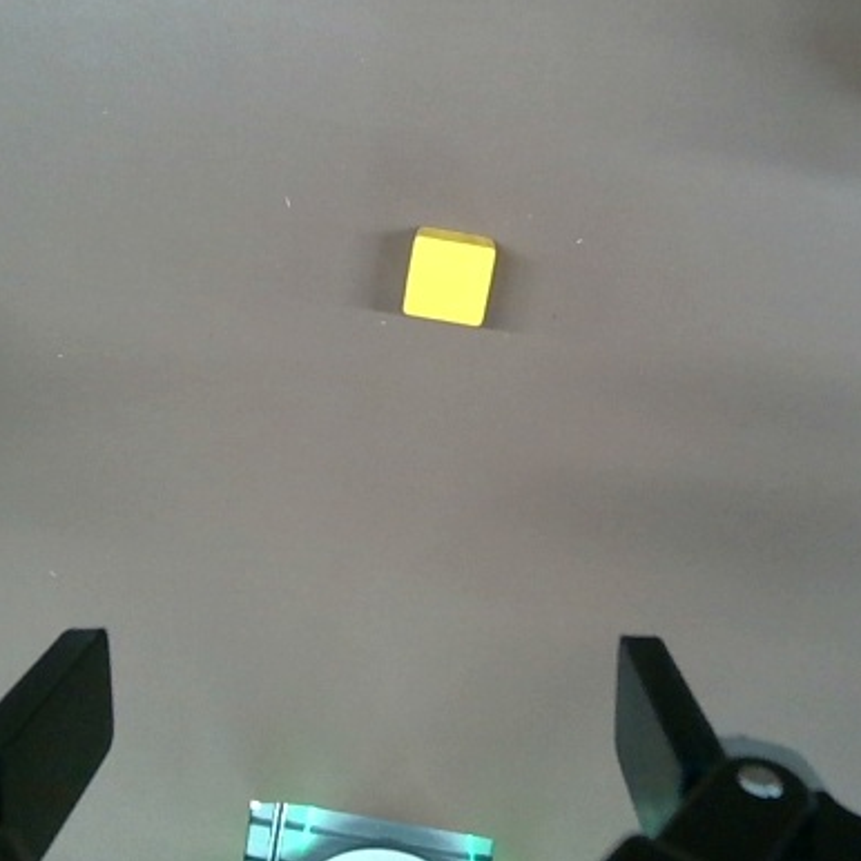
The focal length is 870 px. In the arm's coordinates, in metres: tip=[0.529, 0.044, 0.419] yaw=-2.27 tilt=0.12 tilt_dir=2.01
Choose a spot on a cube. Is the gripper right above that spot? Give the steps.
Cube: pixel (449, 275)
Going straight down, the gripper lands at: (435, 303)
Error right in the picture ~ 0.009 m
Error up in the picture ~ 0.017 m
Picture right, in the arm's axes = (cos(yaw), sin(yaw)) = (cos(-2.27), sin(-2.27)) = (-0.644, -0.765)
Picture up, in the arm's axes = (-sin(yaw), cos(yaw)) = (0.765, -0.644)
Move = error right * picture right + error up * picture up = 0.009 * (-0.644, -0.765) + 0.017 * (0.765, -0.644) = (0.007, -0.018) m
New position = tip + move = (0.529, 0.044) + (0.007, -0.018) = (0.536, 0.026) m
Distance to move = sqrt(0.007**2 + (-0.018)**2) = 0.019 m
Lined up (within 0.02 m)? 0.019 < 0.02, so yes
